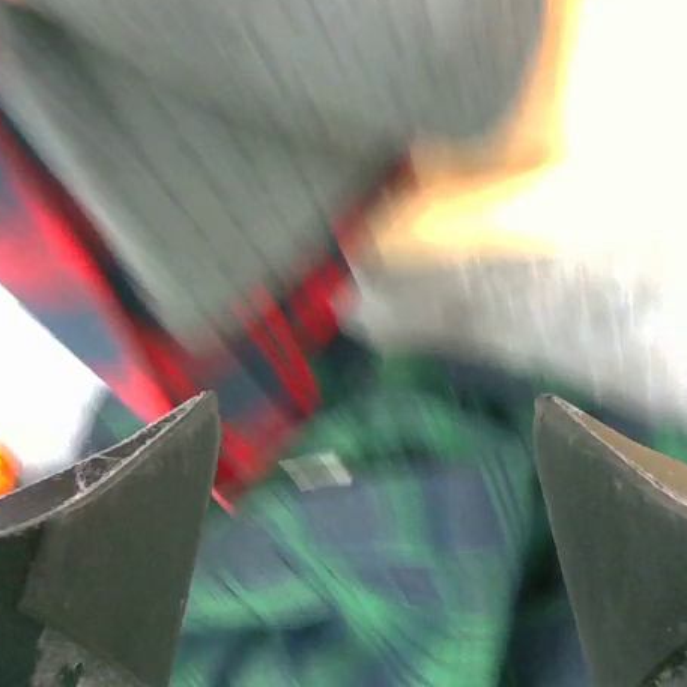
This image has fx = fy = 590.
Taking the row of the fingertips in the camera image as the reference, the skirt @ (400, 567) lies below it.
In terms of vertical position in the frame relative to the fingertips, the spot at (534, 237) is further up.
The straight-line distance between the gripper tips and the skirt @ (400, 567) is 183 millimeters.
